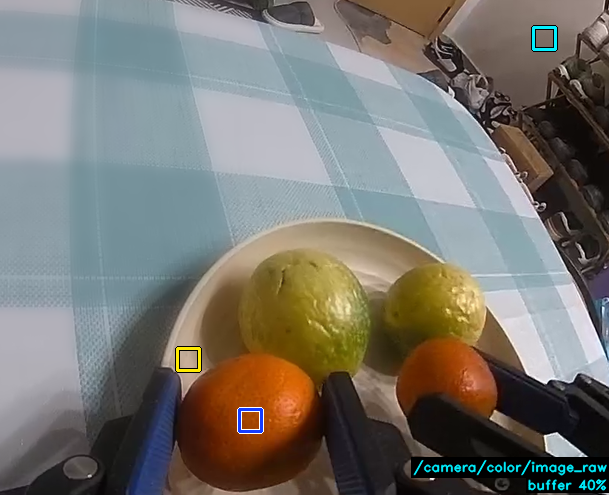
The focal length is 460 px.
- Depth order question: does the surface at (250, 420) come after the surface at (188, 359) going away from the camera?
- no
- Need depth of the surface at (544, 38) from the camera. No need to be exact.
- 205 centimeters
